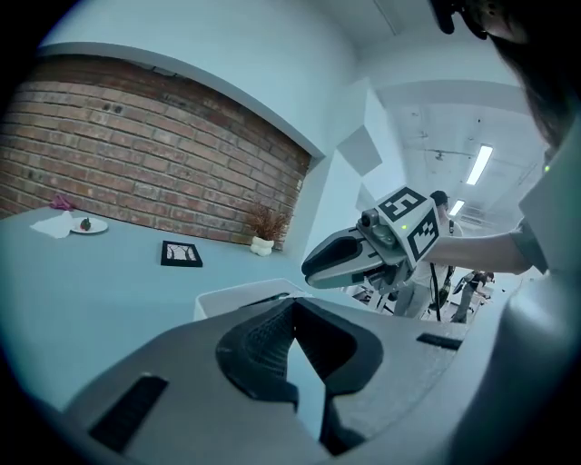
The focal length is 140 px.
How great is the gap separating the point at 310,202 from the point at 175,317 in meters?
0.786

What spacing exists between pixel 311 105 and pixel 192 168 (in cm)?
72.3

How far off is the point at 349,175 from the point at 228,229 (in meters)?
0.858

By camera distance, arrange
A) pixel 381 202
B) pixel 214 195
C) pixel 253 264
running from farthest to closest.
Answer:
pixel 214 195
pixel 253 264
pixel 381 202

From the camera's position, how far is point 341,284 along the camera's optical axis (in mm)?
176

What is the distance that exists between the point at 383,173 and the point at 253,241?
174.5 centimetres

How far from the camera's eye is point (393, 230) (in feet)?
0.458

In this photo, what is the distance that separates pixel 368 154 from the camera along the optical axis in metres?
0.807

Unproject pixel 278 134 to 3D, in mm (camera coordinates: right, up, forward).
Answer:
(-78, 560, 696)

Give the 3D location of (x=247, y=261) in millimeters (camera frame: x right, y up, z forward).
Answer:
(-179, -120, 532)

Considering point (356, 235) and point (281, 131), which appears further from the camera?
point (281, 131)

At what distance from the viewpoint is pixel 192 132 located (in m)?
0.442

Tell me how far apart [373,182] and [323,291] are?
1336 mm

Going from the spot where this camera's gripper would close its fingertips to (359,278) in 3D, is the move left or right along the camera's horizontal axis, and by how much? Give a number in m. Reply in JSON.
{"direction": "right", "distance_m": 0.081}

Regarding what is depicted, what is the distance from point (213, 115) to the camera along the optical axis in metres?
0.469

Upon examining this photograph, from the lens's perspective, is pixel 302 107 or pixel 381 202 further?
pixel 302 107

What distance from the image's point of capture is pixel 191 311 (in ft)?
0.621

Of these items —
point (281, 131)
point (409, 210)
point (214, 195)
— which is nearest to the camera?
point (409, 210)

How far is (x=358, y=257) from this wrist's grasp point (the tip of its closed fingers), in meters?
0.104

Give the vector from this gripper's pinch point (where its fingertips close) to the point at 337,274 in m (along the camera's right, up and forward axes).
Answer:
(0.051, -0.003, 0.058)

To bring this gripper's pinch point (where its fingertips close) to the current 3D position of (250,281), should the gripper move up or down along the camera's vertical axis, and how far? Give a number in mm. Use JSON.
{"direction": "down", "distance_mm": 93}

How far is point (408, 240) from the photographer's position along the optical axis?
4.92 inches

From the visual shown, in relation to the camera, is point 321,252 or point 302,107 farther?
point 302,107

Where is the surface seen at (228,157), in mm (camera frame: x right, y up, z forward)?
(-302, 354, 575)

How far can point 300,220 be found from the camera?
0.854 metres

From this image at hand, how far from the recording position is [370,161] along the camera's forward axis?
2.820ft

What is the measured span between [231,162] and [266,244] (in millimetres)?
438
